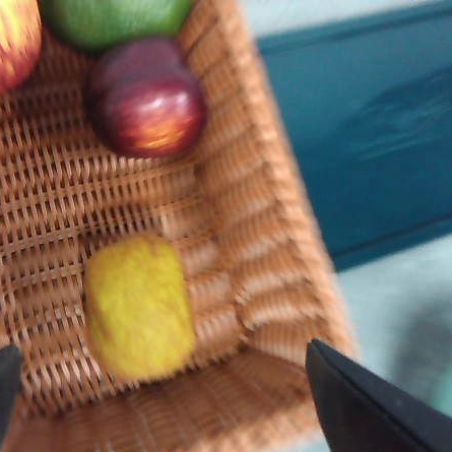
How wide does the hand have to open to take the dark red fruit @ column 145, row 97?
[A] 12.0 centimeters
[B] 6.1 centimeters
B
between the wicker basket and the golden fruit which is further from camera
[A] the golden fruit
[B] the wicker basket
B
